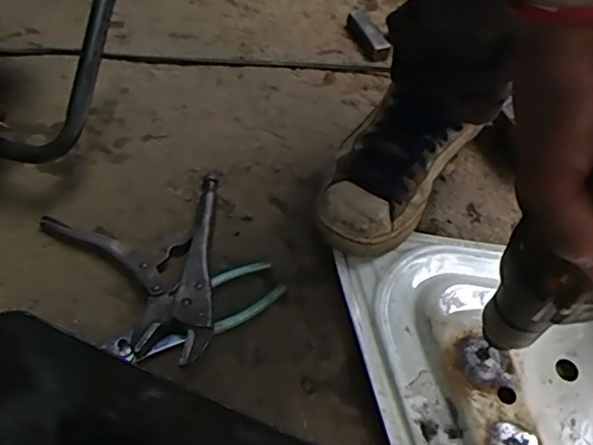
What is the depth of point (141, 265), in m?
0.530
